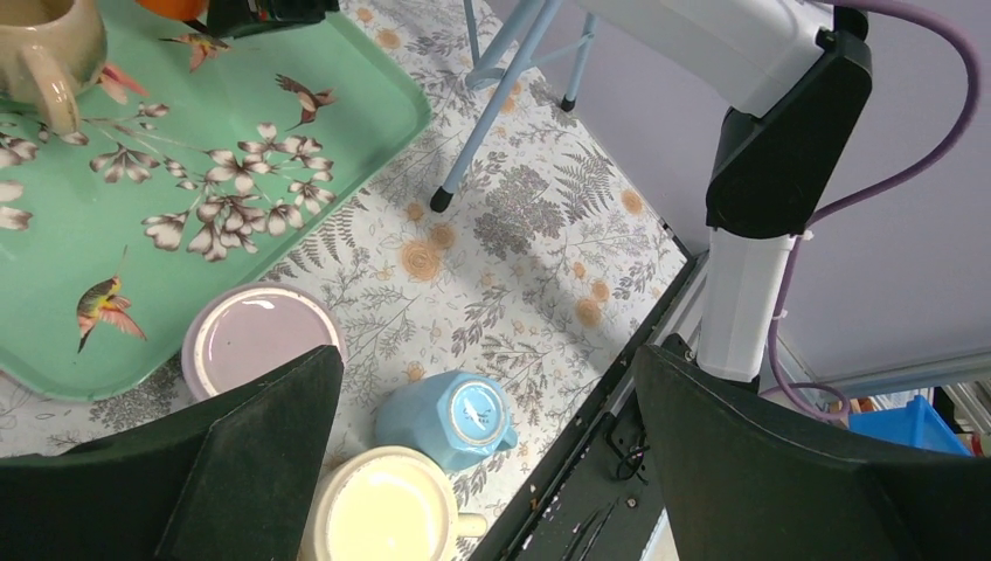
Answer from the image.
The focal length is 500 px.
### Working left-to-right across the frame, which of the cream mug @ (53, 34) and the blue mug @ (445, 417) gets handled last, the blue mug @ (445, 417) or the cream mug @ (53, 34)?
The blue mug.

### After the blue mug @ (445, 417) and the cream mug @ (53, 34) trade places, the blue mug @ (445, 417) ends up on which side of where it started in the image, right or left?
Left.

